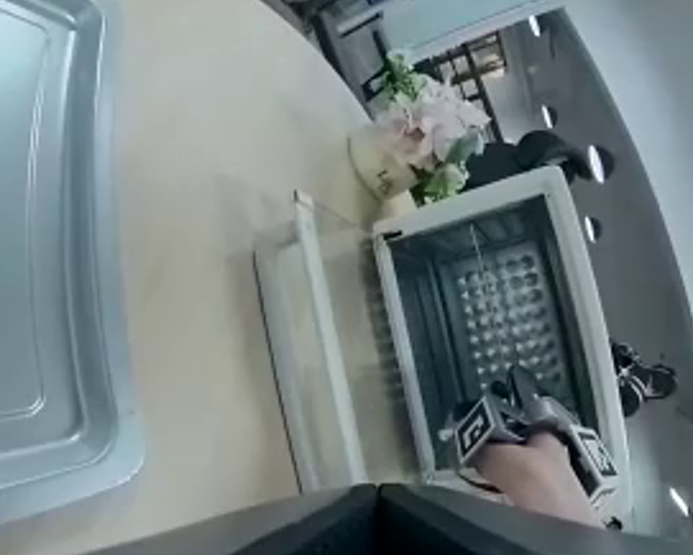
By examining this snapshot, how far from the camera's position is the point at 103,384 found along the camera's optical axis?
0.182 metres

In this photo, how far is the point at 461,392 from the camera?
18.98 inches

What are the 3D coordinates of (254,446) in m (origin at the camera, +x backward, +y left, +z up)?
(-0.274, 0.071, -0.127)

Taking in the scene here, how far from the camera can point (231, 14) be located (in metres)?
0.399

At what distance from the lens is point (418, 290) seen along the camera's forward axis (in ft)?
1.694

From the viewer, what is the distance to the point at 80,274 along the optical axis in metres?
0.193

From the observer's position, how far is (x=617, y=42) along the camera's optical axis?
10.391ft

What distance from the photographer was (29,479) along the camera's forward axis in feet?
0.441

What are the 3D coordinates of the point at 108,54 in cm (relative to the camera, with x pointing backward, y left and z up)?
(-22.6, 16.2, 15.2)

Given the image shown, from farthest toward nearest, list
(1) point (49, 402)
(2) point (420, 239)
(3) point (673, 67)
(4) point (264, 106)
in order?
(3) point (673, 67), (2) point (420, 239), (4) point (264, 106), (1) point (49, 402)

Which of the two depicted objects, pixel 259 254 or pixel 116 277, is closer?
pixel 116 277

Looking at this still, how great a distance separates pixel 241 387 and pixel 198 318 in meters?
0.062

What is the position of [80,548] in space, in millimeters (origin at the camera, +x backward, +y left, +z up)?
(-149, 137, -134)

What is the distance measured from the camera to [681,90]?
2.753m

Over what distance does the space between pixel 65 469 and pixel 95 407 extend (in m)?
0.036

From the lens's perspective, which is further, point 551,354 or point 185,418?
point 551,354

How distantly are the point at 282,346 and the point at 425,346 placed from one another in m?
0.246

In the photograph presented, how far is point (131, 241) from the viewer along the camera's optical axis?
9.21 inches

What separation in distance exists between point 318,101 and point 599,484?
58.2 centimetres

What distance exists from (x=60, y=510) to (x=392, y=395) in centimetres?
37.8

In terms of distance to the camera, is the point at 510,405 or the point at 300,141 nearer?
the point at 510,405

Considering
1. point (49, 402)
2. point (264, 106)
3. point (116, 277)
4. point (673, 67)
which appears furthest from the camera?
point (673, 67)

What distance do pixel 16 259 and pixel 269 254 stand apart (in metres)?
0.195
